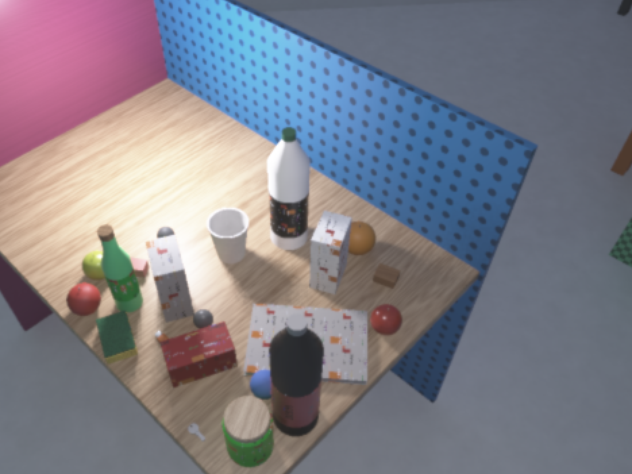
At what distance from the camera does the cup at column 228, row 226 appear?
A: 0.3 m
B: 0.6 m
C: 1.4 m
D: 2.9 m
C
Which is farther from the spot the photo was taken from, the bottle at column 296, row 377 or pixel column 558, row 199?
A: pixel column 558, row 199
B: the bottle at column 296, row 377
A
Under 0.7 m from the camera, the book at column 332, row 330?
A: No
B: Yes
A
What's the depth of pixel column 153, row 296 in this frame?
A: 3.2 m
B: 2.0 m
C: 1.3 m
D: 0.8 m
C
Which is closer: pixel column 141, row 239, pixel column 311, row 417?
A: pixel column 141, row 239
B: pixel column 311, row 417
B
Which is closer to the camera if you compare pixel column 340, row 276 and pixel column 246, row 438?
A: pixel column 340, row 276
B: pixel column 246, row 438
B
